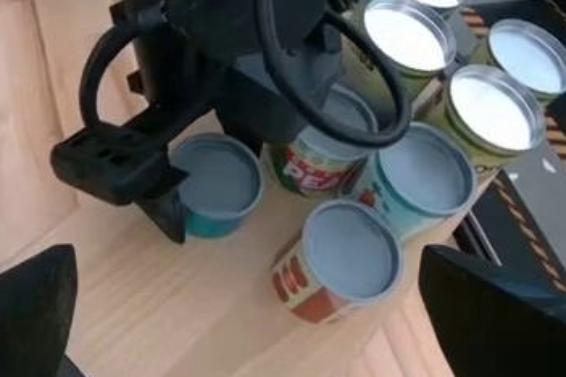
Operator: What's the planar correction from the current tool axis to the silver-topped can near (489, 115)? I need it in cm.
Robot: Shift 17.0cm right and 2.5cm down.
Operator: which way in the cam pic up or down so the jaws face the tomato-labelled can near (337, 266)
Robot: It's down.
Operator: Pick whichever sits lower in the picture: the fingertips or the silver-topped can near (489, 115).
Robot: The fingertips are lower in the picture.
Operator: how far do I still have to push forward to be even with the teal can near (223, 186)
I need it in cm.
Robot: Estimated 22.8cm.
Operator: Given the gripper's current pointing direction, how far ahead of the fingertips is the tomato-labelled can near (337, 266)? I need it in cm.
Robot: 17.4cm more.
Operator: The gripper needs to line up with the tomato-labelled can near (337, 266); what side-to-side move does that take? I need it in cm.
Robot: I'd say 6.6cm right.
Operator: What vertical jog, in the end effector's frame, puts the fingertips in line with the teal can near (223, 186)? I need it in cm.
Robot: Shift 7.4cm down.
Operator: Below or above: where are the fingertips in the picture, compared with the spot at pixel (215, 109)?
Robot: In the picture, the fingertips are below the spot at pixel (215, 109).
